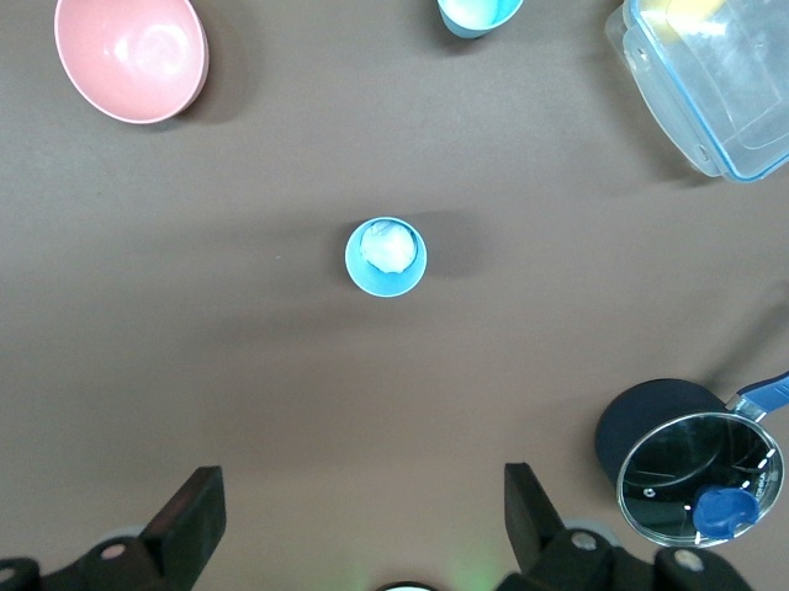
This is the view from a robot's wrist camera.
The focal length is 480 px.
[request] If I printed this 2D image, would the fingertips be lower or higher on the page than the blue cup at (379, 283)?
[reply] The fingertips are lower in the 2D image.
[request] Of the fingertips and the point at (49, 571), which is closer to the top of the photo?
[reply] The fingertips are closer to the top edge than the point at (49, 571).
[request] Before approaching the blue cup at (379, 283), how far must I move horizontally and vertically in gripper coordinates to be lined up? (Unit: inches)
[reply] You'd move 0.2 in to the left and 1.3 in up.
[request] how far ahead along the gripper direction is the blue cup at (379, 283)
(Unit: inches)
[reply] Looks like 13.8 in.
